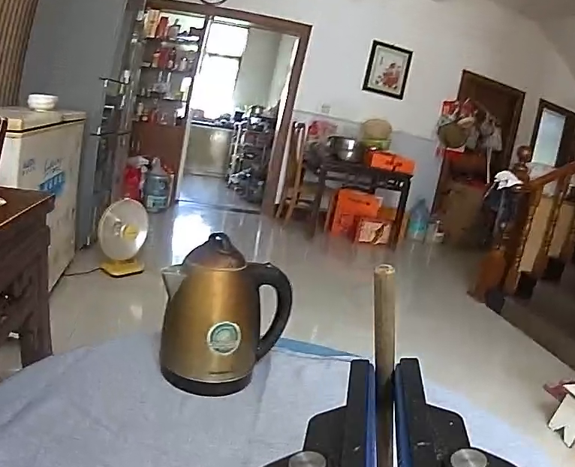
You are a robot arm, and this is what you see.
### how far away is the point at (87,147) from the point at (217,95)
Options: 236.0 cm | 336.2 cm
236.0 cm

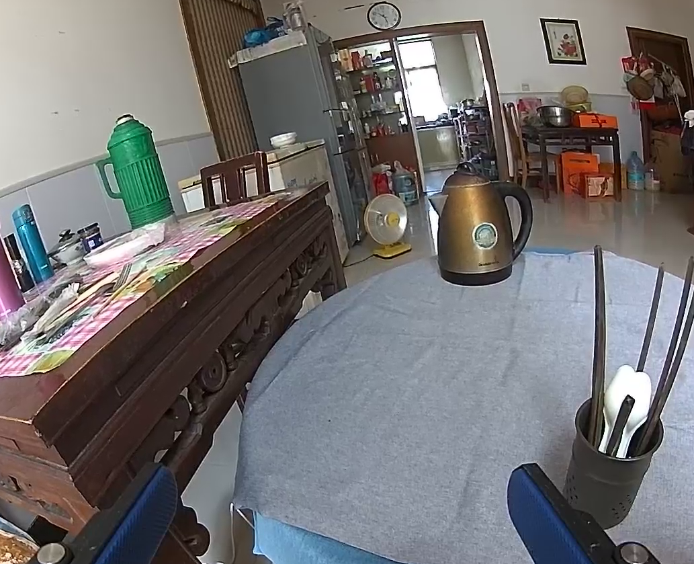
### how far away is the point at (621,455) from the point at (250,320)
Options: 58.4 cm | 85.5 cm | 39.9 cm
58.4 cm

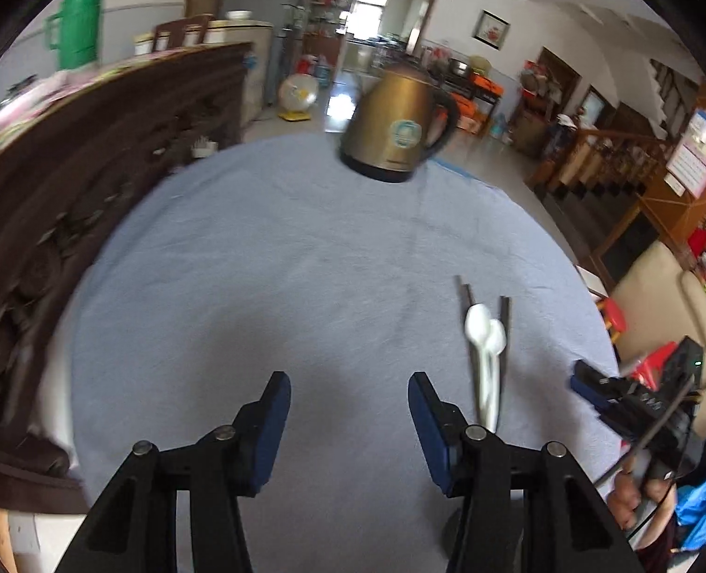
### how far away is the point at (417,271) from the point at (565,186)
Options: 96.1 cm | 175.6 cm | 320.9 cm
320.9 cm

